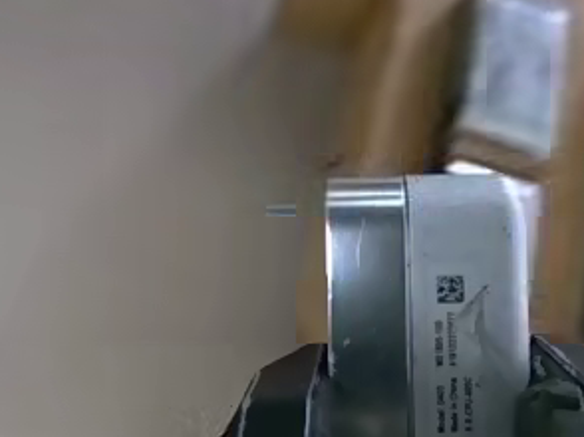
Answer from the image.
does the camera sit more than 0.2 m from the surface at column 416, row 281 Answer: No.
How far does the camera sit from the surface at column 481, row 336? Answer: 0.086 m.
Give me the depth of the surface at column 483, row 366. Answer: 0.085 m.
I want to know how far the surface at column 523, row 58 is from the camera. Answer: 0.192 m.
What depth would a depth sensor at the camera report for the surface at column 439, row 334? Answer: 0.087 m.
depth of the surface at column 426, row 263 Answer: 0.089 m.
